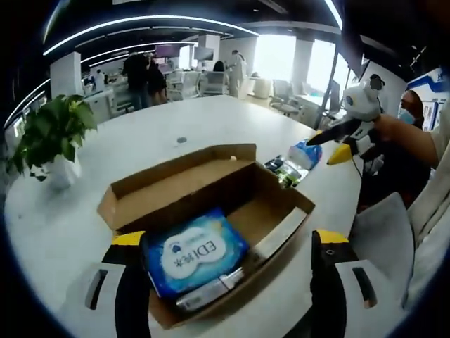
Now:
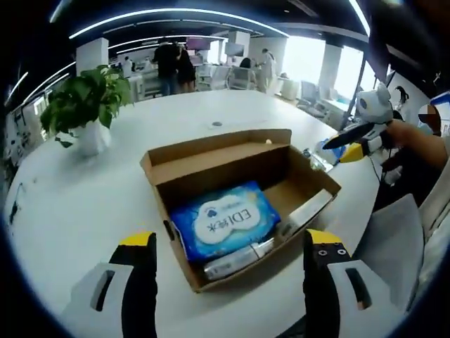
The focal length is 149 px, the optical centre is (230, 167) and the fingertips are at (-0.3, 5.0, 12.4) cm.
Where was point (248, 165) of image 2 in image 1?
[212, 190]
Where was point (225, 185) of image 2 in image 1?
[189, 215]
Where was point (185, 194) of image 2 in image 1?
[150, 230]
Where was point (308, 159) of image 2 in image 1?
[276, 176]
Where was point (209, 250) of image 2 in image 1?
[179, 285]
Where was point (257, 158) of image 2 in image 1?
[221, 181]
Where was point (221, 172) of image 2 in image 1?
[184, 203]
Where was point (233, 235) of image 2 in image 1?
[200, 269]
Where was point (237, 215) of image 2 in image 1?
[202, 248]
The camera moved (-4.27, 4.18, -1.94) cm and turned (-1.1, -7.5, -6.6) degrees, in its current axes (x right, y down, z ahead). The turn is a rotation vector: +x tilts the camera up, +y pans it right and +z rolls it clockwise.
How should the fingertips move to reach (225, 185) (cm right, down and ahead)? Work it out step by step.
Match in image 1: (189, 215)
Lens distortion: too large to triangulate
Estimated depth ≈ 27.2 cm
Right of the camera = (x - centre x) · depth / focal length = (225 - 230) · 27.2 / 149 = -0.9 cm
Down from the camera = (y - centre y) · depth / focal length = (185 - 167) · 27.2 / 149 = 3.3 cm
From the fingertips = (right, down, depth) - fingertips = (-0.9, 3.3, 27.2) - (-0.3, 5.0, 12.4) = (-0.6, -1.7, 14.8) cm
Would the fingertips close on that exact spot? no
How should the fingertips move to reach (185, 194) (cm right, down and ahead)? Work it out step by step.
Match in image 1: (150, 230)
Lens distortion: too large to triangulate
Estimated depth ≈ 23.2 cm
Right of the camera ≈ -7.2 cm
Down from the camera ≈ 4.4 cm
From the fingertips = (right, down, depth) - fingertips = (-7.2, 4.4, 23.2) - (-0.3, 5.0, 12.4) = (-6.9, -0.6, 10.8) cm
Would the fingertips close on that exact spot? no
